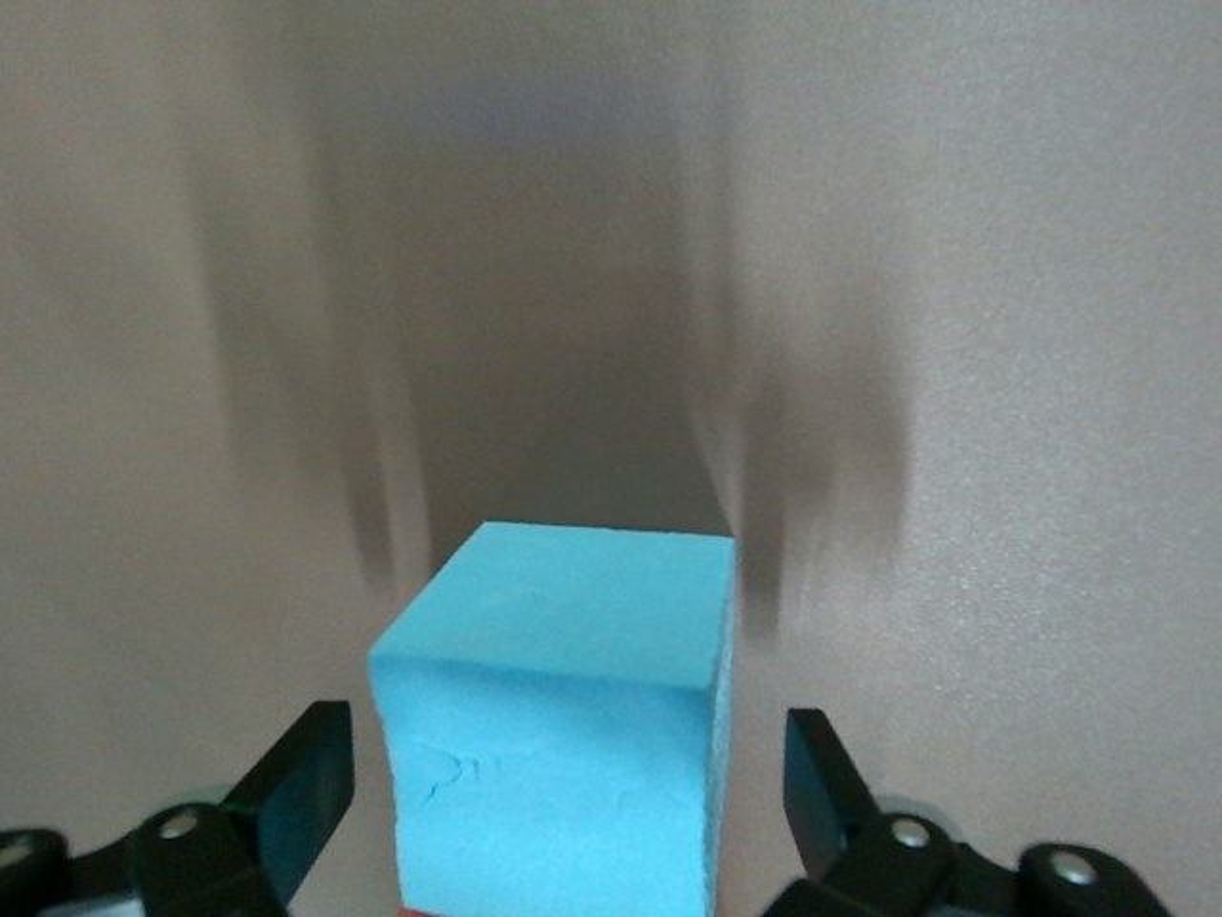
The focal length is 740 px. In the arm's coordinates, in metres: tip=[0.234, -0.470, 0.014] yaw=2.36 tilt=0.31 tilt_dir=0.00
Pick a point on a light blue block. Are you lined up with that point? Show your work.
Light blue block: at (548, 679)
Spot straight below the gripper: (570, 746)
Error right in the picture ≈ 0.009 m (measured parallel to the ground, though from here the point appears left of the landing spot)
Error up in the picture ≈ 0.042 m
Picture right, in the arm's axes = (cos(yaw), sin(yaw)) = (cos(2.36), sin(2.36)) = (-0.710, 0.704)
Picture up, in the arm's axes = (-sin(yaw), cos(yaw)) = (-0.704, -0.710)
Move = error right · picture right + error up · picture up = 0.009 · (-0.710, 0.704) + 0.042 · (-0.704, -0.710) = (-0.036, -0.023) m
Goal = tip + move = (0.234, -0.470) + (-0.036, -0.023) = (0.198, -0.493) m
Distance to move = √((-0.036)² + (-0.023)²) = 0.043 m
Lined up (within 0.02 m)? 0.043 ≥ 0.02, so no
